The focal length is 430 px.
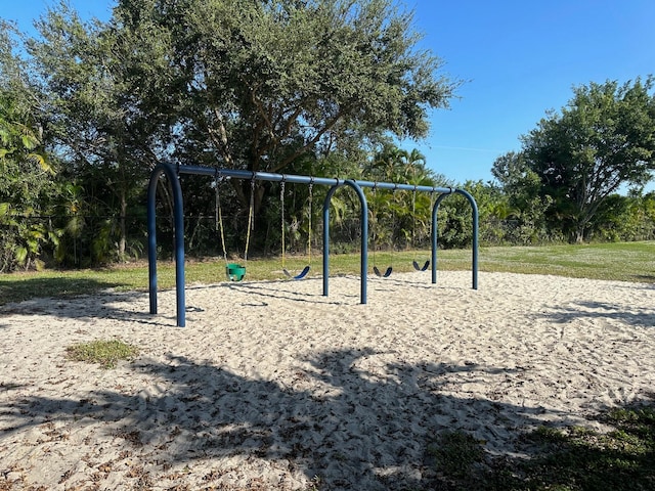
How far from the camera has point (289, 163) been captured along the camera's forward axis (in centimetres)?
1641

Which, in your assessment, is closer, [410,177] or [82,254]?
[82,254]

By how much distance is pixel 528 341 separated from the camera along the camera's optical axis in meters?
5.07

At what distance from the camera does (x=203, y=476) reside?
8.05ft

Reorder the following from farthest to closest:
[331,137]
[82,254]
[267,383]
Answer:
[331,137] → [82,254] → [267,383]

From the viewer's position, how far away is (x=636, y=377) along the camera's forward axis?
3.90 m

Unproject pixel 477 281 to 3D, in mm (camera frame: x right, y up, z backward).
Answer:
(3328, -806, -9641)

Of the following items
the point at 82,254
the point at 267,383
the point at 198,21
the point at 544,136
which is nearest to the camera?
the point at 267,383

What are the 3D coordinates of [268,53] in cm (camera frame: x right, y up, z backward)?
(-151, 492, -1112)

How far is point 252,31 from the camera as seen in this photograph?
439 inches

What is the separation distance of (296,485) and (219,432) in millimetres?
832

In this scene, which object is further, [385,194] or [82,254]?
[385,194]

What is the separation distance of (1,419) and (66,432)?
1.91ft

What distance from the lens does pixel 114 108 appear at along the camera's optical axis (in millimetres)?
12531

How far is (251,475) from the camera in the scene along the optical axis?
247cm

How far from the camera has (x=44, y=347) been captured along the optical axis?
4895 millimetres

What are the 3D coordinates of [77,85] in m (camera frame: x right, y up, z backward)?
(-7.13, 4.57, -12.38)

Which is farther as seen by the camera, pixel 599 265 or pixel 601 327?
pixel 599 265

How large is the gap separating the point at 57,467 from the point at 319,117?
13.7m

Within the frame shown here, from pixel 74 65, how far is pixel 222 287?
7801 mm

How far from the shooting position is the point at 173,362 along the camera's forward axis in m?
4.42

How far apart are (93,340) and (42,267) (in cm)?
906

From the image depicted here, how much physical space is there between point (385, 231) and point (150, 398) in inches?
637
